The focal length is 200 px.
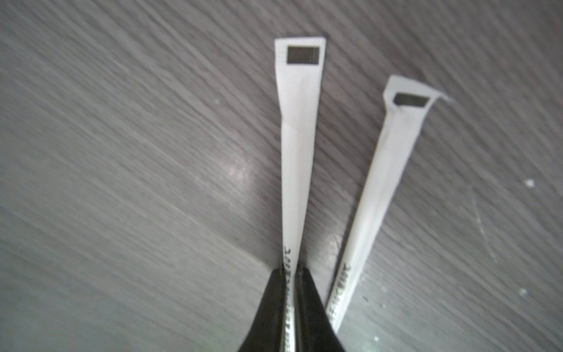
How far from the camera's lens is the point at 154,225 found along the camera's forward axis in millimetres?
94

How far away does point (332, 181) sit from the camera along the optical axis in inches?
3.12

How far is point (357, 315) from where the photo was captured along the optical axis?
0.344 ft

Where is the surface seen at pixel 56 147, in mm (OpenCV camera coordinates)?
(-96, -9, 82)

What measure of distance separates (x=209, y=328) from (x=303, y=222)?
3.65 inches

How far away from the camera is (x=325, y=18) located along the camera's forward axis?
0.060m

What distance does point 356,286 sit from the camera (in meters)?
0.098

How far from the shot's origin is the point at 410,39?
61 millimetres

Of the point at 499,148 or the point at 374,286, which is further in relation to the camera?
the point at 374,286

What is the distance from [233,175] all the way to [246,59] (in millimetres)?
41

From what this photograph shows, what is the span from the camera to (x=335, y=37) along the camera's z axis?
62 mm

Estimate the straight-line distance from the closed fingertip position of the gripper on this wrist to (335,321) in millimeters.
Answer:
38

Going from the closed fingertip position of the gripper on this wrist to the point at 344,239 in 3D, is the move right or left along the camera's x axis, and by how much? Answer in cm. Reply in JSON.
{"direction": "right", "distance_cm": 2.7}

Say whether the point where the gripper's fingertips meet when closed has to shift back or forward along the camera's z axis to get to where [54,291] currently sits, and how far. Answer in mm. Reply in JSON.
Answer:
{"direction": "forward", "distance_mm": 21}

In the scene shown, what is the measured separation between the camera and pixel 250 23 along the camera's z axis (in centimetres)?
6.2

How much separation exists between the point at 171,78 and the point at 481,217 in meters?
0.131

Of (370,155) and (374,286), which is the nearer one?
(370,155)

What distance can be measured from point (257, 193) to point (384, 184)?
0.051m

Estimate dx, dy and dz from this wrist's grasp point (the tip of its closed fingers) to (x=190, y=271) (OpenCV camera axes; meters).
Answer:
(-0.050, -0.001, 0.008)

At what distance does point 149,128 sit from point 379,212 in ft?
0.318

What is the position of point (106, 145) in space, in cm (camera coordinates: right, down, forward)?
(-7.3, -1.0, 8.0)

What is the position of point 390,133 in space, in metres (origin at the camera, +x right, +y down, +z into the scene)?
(0.037, -0.012, 0.069)

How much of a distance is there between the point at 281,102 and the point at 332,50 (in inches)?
0.87

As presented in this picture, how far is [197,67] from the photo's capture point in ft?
0.222
